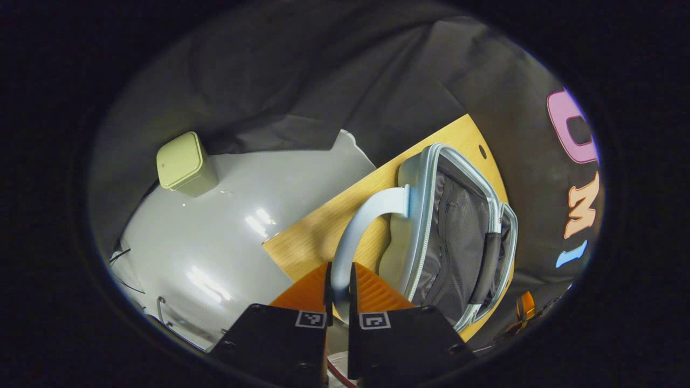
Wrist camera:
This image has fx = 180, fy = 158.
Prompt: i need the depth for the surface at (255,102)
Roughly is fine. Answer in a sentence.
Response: The surface at (255,102) lies at roughly 42 centimetres from the camera.

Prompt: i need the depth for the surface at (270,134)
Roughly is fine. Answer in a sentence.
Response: The surface at (270,134) lies at roughly 66 centimetres from the camera.

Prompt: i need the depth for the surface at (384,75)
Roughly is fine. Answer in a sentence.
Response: The surface at (384,75) lies at roughly 54 centimetres from the camera.

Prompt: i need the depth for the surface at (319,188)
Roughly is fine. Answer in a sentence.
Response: The surface at (319,188) lies at roughly 90 centimetres from the camera.

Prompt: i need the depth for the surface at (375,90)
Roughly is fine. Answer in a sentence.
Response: The surface at (375,90) lies at roughly 65 centimetres from the camera.

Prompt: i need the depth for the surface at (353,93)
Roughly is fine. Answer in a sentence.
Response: The surface at (353,93) lies at roughly 61 centimetres from the camera.

